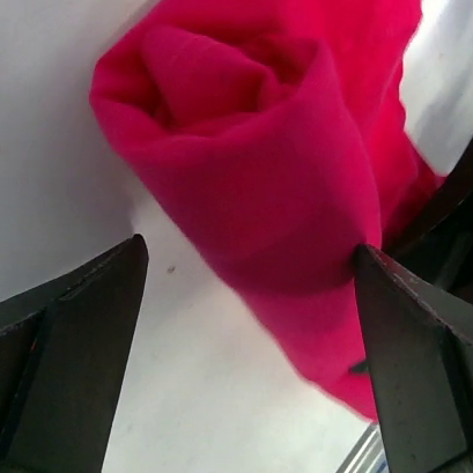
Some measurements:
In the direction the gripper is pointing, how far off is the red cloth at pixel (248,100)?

13 mm

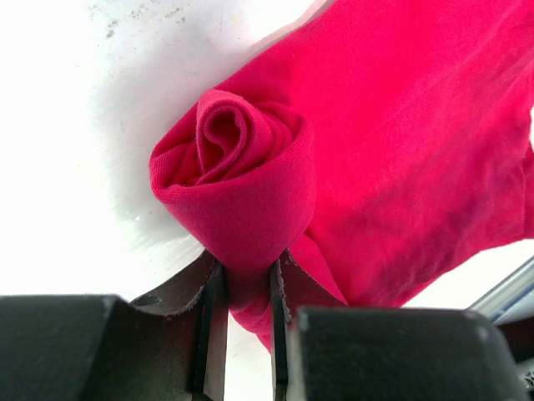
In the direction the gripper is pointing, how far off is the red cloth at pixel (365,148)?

45 mm

